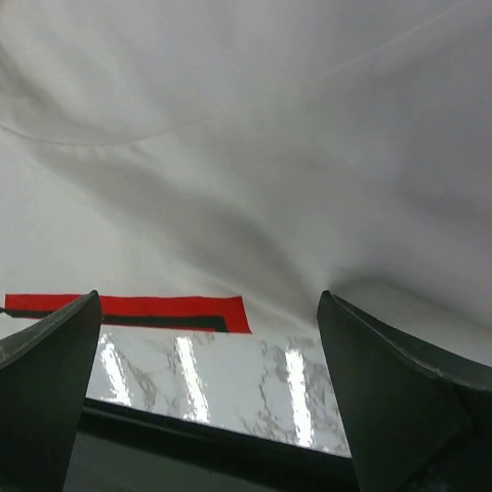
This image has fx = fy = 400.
how far forward must the claw go to be level with the white shirt at x=246, y=123
No need to be exact. Say it as you would aloud.
Answer: four centimetres
